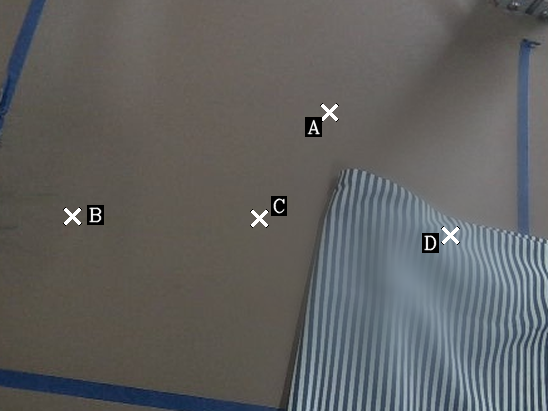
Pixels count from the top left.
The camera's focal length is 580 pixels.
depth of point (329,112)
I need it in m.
0.461
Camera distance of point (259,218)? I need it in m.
0.422
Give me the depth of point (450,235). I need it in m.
0.437
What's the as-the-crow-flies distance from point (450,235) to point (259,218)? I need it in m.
0.146
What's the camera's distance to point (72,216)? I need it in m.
0.400
